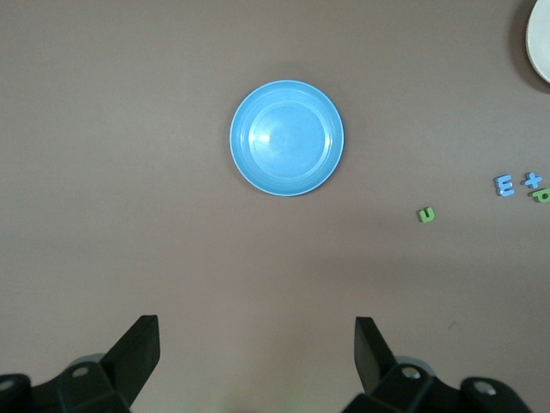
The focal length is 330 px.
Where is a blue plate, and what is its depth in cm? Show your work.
Location: (287, 129)
Edges: (286, 80), (286, 195)
Size in pixels = 195 - 80 = 115 px
Real size ≈ 19.9 cm
Depth = focal length × real size / size in pixels = 330 × 19.9 / 115 = 57.1 cm
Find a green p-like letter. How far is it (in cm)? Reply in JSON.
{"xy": [426, 214], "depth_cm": 61.2}
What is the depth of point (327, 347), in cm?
65.3
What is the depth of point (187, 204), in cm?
62.4
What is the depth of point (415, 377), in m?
0.101
